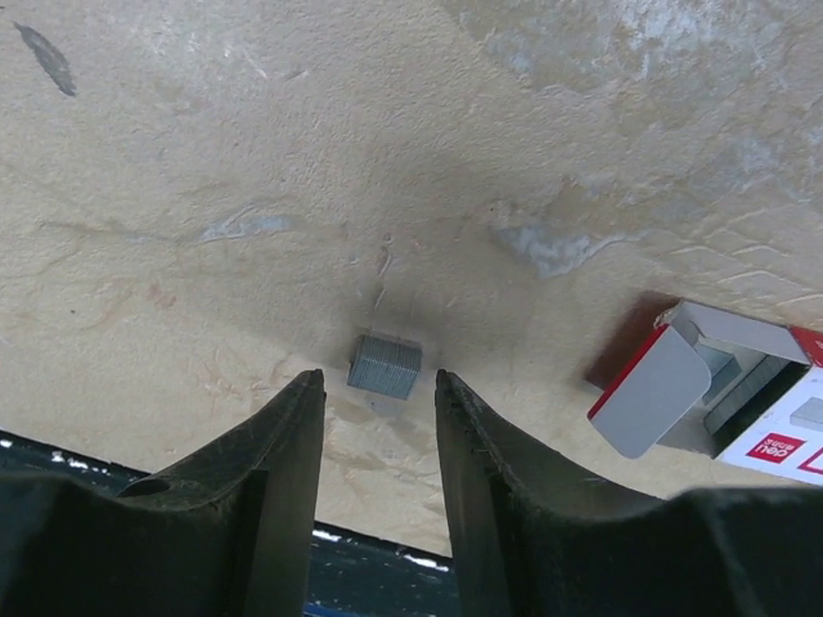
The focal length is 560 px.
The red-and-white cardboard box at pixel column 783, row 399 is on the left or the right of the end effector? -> right
